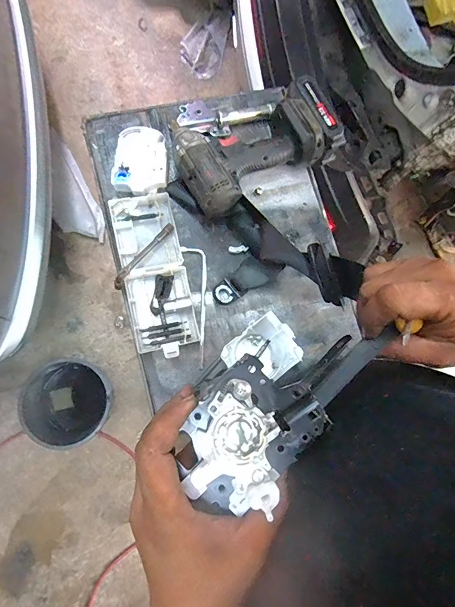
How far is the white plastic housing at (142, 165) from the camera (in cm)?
53.3
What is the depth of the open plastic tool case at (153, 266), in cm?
51.6
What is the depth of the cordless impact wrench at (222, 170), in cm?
54.0
